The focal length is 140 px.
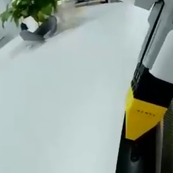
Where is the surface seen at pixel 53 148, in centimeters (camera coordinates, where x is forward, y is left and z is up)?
(16.0, 4.5, -7.3)

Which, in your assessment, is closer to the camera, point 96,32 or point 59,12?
point 96,32

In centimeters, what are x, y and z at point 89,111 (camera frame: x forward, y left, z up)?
(18.9, -0.4, -3.3)

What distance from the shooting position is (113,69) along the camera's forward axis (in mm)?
252

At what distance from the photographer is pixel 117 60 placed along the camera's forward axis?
273 mm

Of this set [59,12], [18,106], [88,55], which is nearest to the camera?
[18,106]

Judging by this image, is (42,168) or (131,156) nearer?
(131,156)

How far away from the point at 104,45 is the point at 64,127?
0.236m

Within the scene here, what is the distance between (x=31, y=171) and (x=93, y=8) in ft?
3.775

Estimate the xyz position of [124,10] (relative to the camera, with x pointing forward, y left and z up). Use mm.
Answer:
(747, -186, 474)

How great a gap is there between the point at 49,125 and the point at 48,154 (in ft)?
0.150

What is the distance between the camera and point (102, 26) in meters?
0.495

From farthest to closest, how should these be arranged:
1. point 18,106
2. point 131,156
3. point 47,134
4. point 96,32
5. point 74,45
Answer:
point 96,32 > point 74,45 > point 18,106 > point 47,134 > point 131,156

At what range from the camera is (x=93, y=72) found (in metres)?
0.257

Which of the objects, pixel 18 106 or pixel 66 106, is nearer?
pixel 66 106

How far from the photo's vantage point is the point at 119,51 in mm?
301

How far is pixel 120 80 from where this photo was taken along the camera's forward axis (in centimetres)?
22.1

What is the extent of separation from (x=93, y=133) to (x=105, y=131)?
15 mm

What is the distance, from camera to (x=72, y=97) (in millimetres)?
221

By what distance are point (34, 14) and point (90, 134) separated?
617mm

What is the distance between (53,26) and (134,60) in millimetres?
453

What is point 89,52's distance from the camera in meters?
0.332

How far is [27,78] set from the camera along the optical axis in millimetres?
326
